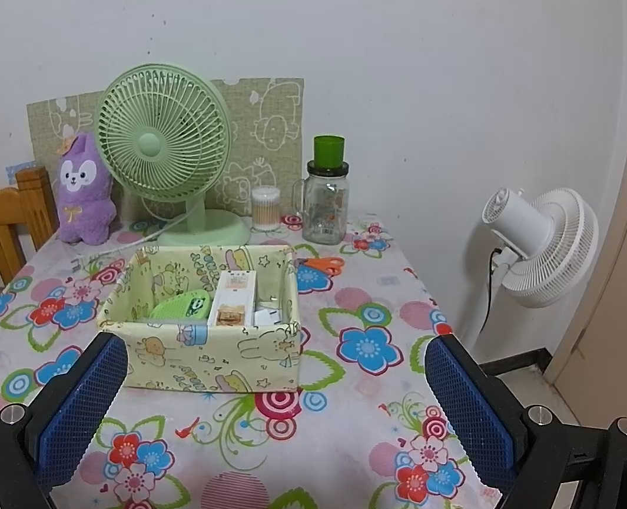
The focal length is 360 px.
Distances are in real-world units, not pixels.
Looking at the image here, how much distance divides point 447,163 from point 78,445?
32.90 inches

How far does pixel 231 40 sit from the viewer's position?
57.7 cm

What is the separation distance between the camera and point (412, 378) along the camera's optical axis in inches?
15.24

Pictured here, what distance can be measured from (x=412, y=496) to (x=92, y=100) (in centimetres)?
80.4

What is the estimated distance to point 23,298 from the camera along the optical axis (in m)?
0.446

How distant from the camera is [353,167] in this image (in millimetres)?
746

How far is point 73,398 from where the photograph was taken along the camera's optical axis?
6.8 centimetres

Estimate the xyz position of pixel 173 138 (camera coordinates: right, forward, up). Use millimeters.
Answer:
(-186, 444, 156)

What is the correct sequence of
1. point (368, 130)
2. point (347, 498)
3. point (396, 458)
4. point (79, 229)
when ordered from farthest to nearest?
1. point (368, 130)
2. point (79, 229)
3. point (396, 458)
4. point (347, 498)

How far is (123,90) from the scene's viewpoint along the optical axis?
414mm

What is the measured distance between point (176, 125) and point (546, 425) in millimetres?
485

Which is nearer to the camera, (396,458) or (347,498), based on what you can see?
(347,498)

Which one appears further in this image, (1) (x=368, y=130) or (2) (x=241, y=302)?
(1) (x=368, y=130)

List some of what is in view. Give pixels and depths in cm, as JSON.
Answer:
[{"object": "yellow cartoon-print storage box", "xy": [214, 361], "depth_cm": 32.1}, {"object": "white floor fan", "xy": [543, 243], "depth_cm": 67.5}]

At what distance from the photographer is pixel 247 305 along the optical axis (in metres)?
0.366

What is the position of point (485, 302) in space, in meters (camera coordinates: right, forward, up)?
(0.423, 0.811, -0.121)

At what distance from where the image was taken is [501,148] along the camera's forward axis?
0.778 meters

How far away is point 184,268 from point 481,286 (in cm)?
85.4
